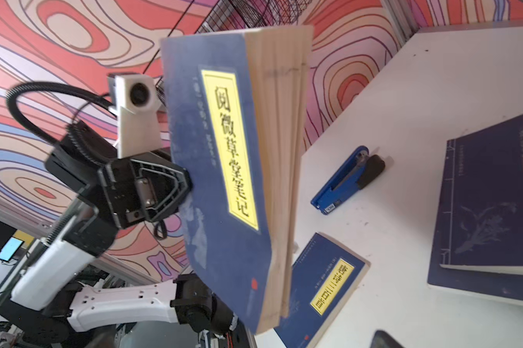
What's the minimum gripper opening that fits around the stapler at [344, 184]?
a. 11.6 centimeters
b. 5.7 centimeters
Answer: b.
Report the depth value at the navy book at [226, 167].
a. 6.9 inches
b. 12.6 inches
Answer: a.
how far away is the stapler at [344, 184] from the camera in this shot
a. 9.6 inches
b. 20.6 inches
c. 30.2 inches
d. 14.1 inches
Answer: b.
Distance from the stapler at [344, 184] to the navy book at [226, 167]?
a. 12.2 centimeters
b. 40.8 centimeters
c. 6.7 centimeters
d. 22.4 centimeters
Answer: b.
